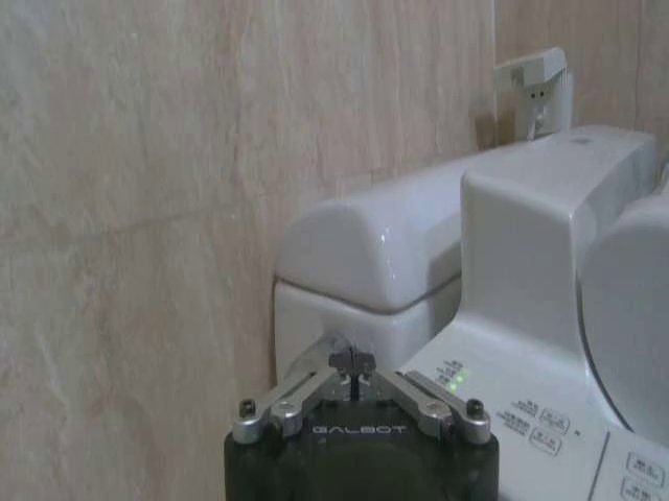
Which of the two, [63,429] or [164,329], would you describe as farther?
[164,329]

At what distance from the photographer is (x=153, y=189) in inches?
11.12

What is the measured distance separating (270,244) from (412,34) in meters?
0.37

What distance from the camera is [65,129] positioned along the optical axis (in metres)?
0.24

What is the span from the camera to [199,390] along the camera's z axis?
309 millimetres

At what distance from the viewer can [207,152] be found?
315 millimetres

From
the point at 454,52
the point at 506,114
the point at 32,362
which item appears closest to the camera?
the point at 32,362

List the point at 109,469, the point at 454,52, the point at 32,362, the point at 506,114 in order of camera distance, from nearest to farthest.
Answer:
the point at 32,362, the point at 109,469, the point at 454,52, the point at 506,114

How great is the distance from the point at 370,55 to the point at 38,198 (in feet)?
1.29

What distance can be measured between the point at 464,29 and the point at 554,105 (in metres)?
0.21

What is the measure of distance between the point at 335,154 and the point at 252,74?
126 mm

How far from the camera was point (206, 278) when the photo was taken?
31.5 cm

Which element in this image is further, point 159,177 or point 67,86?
point 159,177

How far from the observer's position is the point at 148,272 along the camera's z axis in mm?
282

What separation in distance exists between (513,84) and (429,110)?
7.46 inches

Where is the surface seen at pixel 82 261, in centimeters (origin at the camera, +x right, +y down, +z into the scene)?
(-19.0, 0.3, 25.0)

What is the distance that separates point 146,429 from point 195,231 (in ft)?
0.43

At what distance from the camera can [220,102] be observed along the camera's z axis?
0.32 m

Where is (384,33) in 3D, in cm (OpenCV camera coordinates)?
(6.7, -24.4, 49.5)

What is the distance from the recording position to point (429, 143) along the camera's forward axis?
58.4 centimetres

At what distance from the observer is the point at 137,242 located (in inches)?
10.83

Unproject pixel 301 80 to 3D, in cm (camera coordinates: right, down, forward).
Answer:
(-4.3, -15.1, 39.0)
